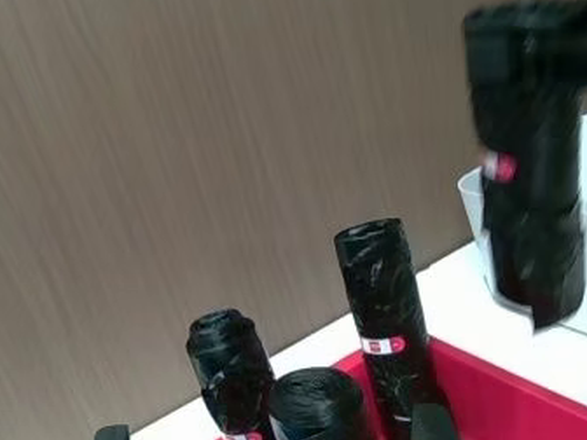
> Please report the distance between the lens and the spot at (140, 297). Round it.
Somewhere near 58 cm.
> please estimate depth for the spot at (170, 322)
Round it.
That's 60 cm.
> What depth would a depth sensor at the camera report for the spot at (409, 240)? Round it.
That's 72 cm.
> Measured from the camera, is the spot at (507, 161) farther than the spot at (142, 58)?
no
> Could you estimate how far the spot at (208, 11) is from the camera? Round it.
About 56 cm from the camera.
